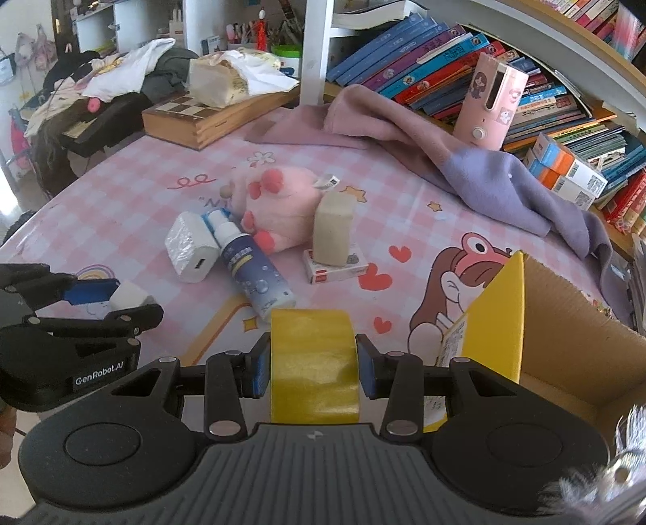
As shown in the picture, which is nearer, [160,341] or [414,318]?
[160,341]

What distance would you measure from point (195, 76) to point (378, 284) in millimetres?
405

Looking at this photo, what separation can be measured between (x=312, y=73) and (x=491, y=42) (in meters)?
0.33

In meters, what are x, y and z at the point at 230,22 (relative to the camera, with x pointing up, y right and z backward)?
(0.715, -0.238, -0.630)

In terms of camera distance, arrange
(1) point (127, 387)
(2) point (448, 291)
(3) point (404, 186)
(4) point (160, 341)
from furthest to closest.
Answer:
(3) point (404, 186) > (2) point (448, 291) > (4) point (160, 341) > (1) point (127, 387)

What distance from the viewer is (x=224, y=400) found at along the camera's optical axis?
67mm

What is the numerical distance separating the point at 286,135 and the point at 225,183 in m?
0.13

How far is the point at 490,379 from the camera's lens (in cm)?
7.2

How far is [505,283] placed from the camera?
162 millimetres

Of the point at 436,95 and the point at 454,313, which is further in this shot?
the point at 436,95

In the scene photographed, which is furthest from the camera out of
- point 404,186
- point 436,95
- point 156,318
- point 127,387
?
point 436,95

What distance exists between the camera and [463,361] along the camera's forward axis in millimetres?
85

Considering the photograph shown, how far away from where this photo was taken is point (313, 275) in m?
0.27

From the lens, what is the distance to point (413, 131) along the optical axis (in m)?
0.37

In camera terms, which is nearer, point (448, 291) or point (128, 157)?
point (448, 291)

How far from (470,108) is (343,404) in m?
0.46

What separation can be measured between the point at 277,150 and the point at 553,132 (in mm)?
467

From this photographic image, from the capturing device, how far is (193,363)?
218 millimetres

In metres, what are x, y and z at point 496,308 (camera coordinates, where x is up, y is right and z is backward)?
(-0.024, 0.114, -0.162)

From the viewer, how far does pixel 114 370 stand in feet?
0.41

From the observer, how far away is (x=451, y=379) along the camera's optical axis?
79 millimetres

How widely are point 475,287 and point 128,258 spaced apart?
1.214 feet

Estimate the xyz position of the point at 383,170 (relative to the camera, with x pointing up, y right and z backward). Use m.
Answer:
(0.142, 0.101, -0.407)
